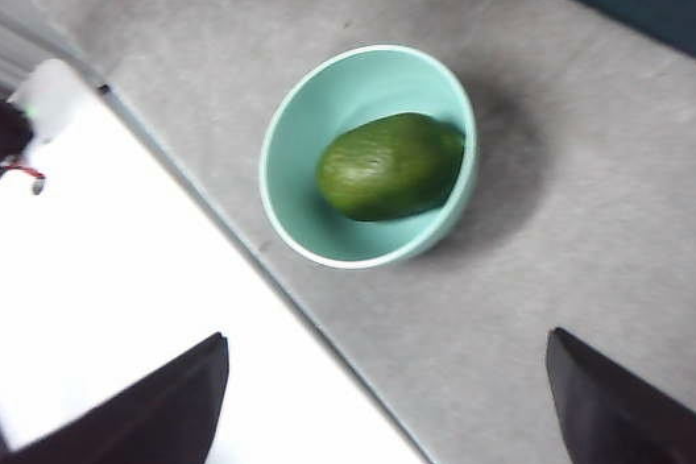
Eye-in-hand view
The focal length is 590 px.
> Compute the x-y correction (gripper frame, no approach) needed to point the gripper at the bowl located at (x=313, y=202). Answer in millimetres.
The alignment correction needed for the bowl located at (x=313, y=202) in the tool frame is 44 millimetres to the left and 50 millimetres down.
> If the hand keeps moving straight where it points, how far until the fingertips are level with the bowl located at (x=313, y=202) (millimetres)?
The fingertips would come level with the bowl located at (x=313, y=202) after a forward move of 217 millimetres.
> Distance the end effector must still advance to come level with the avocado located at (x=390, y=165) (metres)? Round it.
The approach depth from the fingertips to the avocado located at (x=390, y=165) is about 0.18 metres.
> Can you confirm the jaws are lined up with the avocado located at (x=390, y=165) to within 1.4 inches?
Yep.
